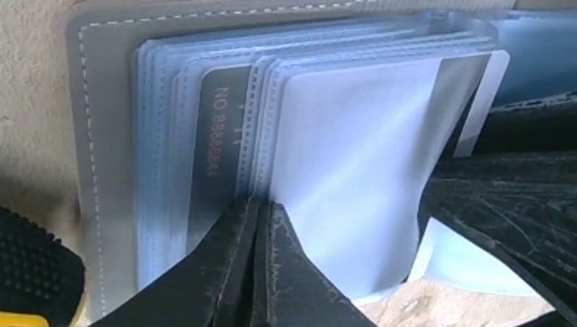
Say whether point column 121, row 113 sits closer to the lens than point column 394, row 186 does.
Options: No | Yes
Yes
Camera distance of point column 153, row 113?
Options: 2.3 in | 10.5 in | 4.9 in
4.9 in
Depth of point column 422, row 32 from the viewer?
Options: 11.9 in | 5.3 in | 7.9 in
5.3 in
